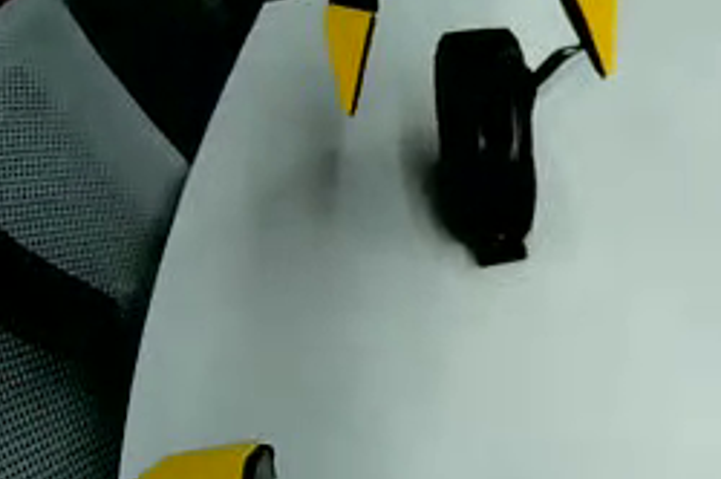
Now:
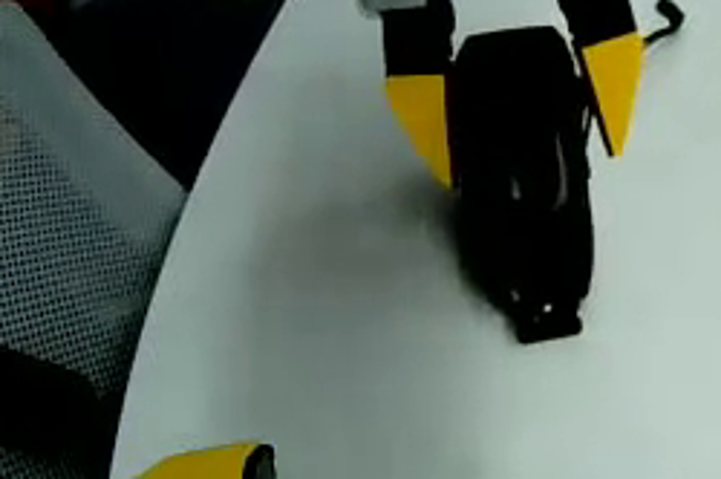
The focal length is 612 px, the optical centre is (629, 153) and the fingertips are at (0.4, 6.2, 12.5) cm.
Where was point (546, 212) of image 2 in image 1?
[503, 160]
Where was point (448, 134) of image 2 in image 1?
[434, 98]
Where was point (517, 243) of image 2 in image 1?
[482, 188]
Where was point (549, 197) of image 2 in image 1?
[505, 151]
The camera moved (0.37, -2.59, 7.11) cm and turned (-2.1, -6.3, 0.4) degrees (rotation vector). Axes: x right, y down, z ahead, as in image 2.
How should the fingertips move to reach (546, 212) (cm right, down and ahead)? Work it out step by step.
Match in image 1: (503, 160)
Lens distortion: small
Corrected for the turn = (503, 160) rotated by (2.1, 6.3, -0.4) degrees = (572, 138)
Parallax in y = 138 - 212 = -74 px
Pixels from centre = 138 - 153 = -15 px
Depth = (focal length * move down - pixels from centre * move ahead) / parallax = (612 * (-2.59) - (-15) * 7.11) / (-74) = (-1585.08 - (-106.65)) / (-74) = -1478.43 / (-74) = 20.0 cm
Right of the camera = (x - centre x) * depth / focal length = (546 - 629) * 20.0 / 612 = -2.7 cm
Down from the camera = (y - centre y) * depth / focal length = (212 - 153) * 20.0 / 612 = 1.9 cm
From the fingertips = (right, down, depth) - fingertips = (-2.7, 1.9, 20.0) - (0.4, 6.2, 12.5) = (-3.1, -4.3, 7.5) cm
If I closed now, would that point be between the fingertips? no
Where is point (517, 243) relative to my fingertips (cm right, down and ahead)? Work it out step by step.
Match in image 1: (482, 188)
Lens distortion: small
Corrected for the turn = (482, 188) rotated by (2.1, 6.3, -0.4) degrees = (552, 166)
Parallax in y = 166 - 243 = -77 px
Pixels from centre = 166 - 153 = 13 px
Depth = (focal length * move down - pixels from centre * move ahead) / parallax = (612 * (-2.59) - 13 * 7.11) / (-77) = (-1585.08 - 92.43) / (-77) = -1677.51 / (-77) = 21.8 cm
Right of the camera = (x - centre x) * depth / focal length = (517 - 629) * 21.8 / 612 = -4.0 cm
Down from the camera = (y - centre y) * depth / focal length = (243 - 153) * 21.8 / 612 = 3.2 cm
From the fingertips = (right, down, depth) - fingertips = (-4.0, 3.2, 21.8) - (0.4, 6.2, 12.5) = (-4.4, -3.0, 9.3) cm
If I closed now, would that point be between the fingertips? no
